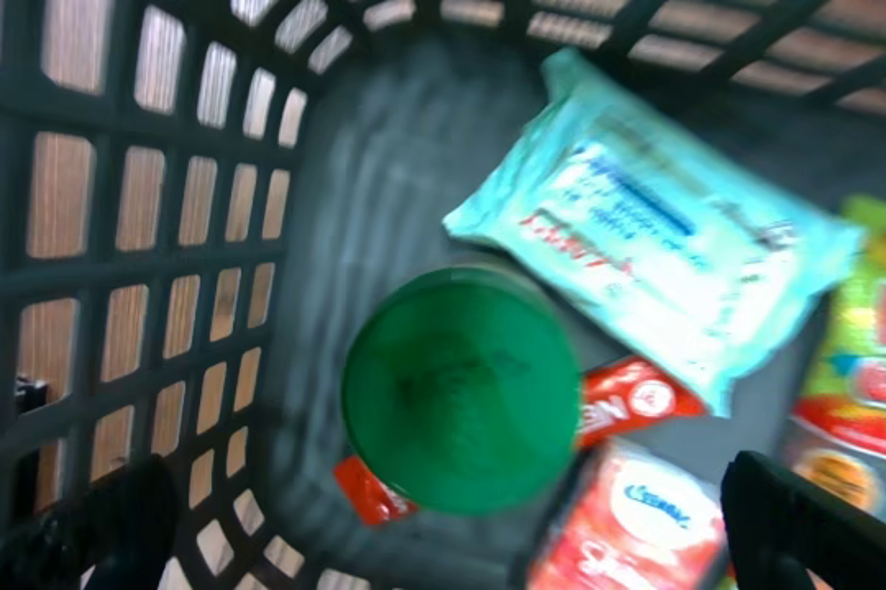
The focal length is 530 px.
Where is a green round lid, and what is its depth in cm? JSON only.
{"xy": [455, 392], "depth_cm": 14.1}
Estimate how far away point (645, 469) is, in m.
0.206
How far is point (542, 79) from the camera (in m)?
0.204
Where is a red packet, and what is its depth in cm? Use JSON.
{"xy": [648, 517], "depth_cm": 20.5}
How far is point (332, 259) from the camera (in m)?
0.225
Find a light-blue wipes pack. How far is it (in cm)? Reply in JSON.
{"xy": [657, 217], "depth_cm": 18.2}
